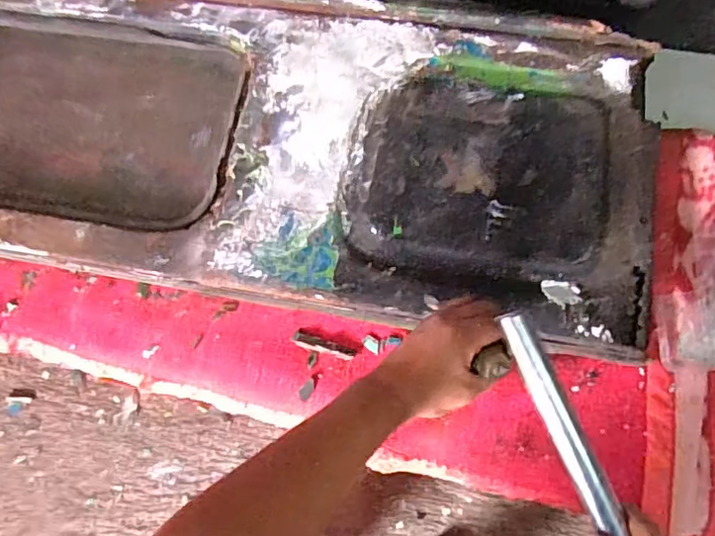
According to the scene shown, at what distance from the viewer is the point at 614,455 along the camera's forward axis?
599mm

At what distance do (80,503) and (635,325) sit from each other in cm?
121.9

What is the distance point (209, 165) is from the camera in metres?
0.689

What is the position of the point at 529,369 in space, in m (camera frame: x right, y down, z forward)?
(0.135, 0.079, 0.455)

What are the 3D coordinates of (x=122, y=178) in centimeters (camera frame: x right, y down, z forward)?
(-26.9, -10.4, 67.6)

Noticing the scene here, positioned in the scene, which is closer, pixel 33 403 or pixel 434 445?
pixel 434 445

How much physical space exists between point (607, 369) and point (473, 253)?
0.631 ft

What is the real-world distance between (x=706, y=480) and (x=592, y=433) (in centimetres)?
11.4

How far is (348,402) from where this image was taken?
1.469 ft

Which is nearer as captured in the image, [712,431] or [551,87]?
[712,431]

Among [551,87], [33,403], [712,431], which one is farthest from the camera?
[33,403]

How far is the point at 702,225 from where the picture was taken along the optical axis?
617 millimetres

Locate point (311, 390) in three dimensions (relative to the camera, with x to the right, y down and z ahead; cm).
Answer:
(-5.0, 13.4, 65.4)

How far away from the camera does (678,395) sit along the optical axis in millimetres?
590

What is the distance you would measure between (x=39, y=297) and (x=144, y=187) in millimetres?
190

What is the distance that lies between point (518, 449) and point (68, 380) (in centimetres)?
111.1

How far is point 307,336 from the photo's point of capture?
26.01 inches

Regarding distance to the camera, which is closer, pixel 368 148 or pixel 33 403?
pixel 368 148

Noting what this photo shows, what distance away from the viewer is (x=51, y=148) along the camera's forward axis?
688 mm

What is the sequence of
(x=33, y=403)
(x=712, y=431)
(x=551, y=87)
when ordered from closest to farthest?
(x=712, y=431) < (x=551, y=87) < (x=33, y=403)

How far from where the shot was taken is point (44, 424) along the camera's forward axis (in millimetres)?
1343

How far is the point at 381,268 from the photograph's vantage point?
0.613 metres

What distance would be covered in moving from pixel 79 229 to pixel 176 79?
0.709ft
